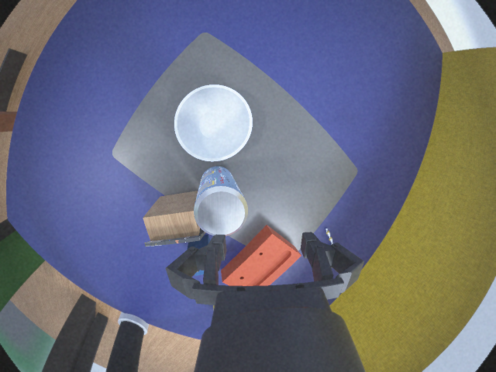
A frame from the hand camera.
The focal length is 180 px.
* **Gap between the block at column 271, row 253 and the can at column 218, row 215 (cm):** 9.5
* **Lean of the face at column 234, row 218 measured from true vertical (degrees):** 90
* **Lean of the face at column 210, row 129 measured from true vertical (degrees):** 90
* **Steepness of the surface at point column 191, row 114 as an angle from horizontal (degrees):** 45
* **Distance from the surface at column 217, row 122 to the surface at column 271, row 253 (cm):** 24.2
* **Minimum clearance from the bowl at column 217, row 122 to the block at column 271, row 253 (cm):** 14.6
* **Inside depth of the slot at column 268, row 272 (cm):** 0.8
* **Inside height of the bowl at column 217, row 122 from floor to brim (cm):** 3.8
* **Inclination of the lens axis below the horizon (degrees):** 72
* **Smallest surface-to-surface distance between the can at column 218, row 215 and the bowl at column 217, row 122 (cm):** 1.2
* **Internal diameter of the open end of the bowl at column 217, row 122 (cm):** 10.0
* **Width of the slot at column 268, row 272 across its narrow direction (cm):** 2.2
